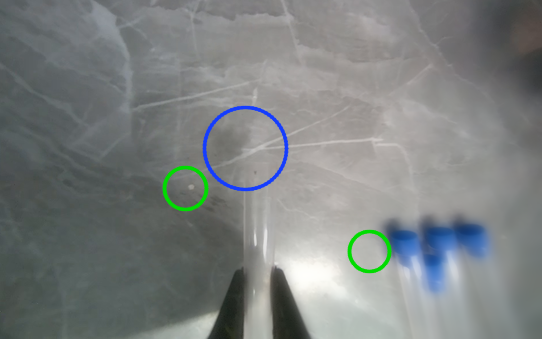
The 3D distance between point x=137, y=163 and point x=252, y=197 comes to 64 mm.
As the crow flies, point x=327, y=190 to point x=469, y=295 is 150 mm.
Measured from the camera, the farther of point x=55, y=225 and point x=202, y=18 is point x=202, y=18.
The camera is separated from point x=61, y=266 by 88 mm.
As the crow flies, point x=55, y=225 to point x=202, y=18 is 126 mm.
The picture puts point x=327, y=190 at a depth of 128 mm.
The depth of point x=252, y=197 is 114 mm.
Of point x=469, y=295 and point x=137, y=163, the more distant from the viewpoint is point x=469, y=295.
